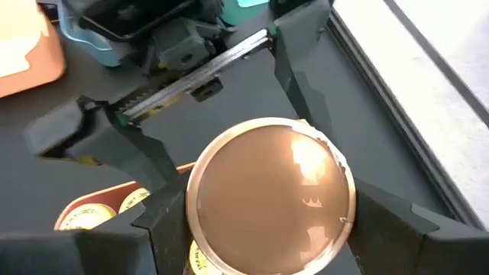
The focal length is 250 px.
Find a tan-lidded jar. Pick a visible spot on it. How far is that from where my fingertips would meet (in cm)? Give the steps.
Where the fingertips would meet: at (269, 180), depth ≈ 10.9 cm
Tan-lidded jar: at (270, 188), depth ≈ 8.1 cm
Ahead = object depth - fingertip depth = 8.1 - 10.9 = -2.8 cm
Right of the fingertips ≈ -0.2 cm
Down from the fingertips ≈ -0.2 cm
Straight-line distance = √(ahead² + right² + down²) = √((-2.8)² + (-0.2)² + (-0.2)²) = 2.8 cm
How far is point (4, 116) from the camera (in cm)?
39.2
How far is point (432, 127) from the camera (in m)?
1.321
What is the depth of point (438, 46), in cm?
154.9
